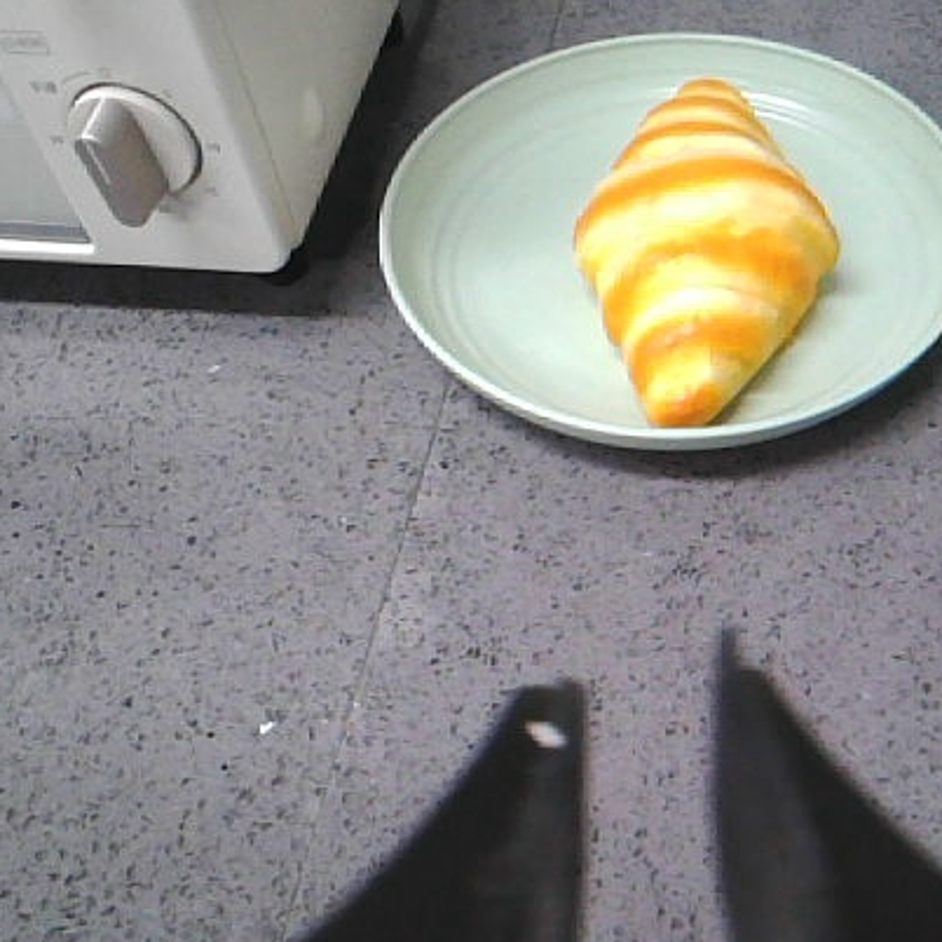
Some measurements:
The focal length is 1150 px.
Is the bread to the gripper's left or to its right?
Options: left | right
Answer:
right
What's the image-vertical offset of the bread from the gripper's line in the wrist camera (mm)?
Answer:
up by 8 millimetres
